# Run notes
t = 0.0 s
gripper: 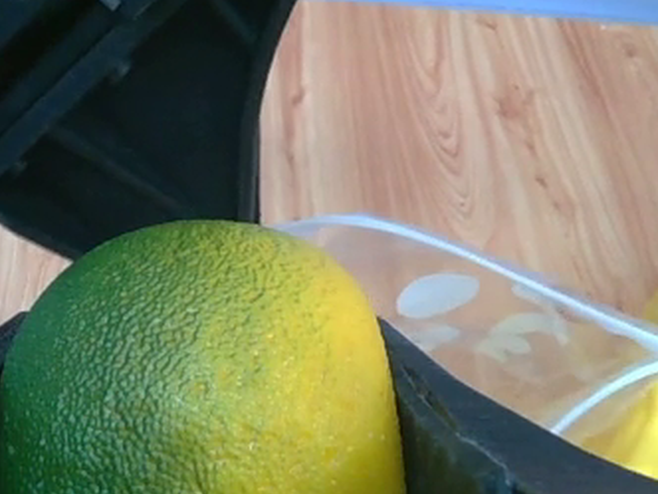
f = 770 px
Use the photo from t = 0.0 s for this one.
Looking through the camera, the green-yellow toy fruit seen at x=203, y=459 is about 0.091m away.
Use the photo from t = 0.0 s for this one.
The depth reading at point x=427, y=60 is 0.637m.
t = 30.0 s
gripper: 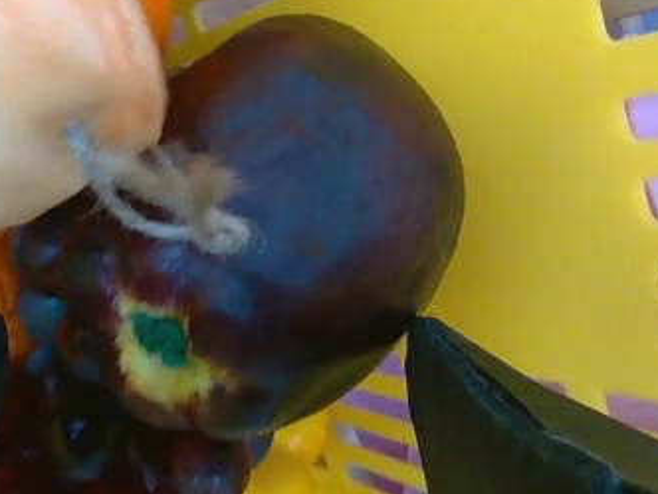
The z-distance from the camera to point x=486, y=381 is 0.114m.
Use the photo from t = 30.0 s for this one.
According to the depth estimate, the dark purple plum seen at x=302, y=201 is 0.123m from the camera.
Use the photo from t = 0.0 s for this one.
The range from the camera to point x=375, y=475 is 0.101m.
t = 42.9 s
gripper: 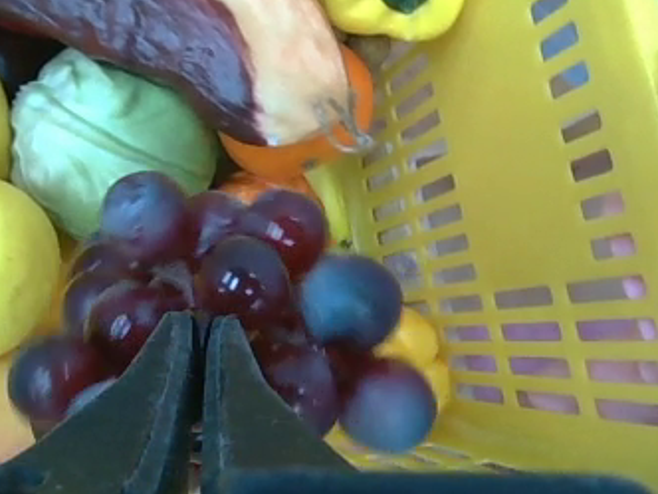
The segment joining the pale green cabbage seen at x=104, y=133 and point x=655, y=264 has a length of 0.218m.
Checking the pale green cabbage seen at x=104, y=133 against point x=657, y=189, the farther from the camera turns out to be the pale green cabbage seen at x=104, y=133.
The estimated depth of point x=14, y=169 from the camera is 0.334m.
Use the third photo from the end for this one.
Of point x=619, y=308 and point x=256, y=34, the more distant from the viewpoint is point x=619, y=308.
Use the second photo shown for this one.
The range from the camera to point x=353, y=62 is 0.135m.
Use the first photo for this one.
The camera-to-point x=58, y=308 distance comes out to 0.106m.
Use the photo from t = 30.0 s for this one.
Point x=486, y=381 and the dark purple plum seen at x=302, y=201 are 0.039m apart.
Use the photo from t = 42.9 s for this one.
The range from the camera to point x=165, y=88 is 0.334m.
